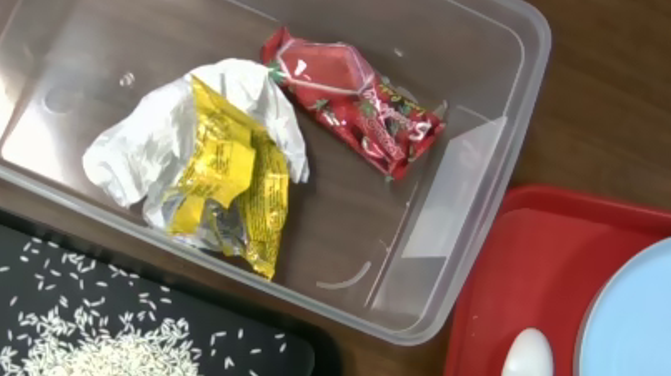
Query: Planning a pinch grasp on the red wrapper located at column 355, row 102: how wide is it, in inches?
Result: 1.8 inches
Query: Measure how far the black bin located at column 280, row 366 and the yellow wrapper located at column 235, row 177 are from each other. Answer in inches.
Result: 4.9 inches
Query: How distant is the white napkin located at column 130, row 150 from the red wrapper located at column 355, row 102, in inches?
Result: 5.5 inches
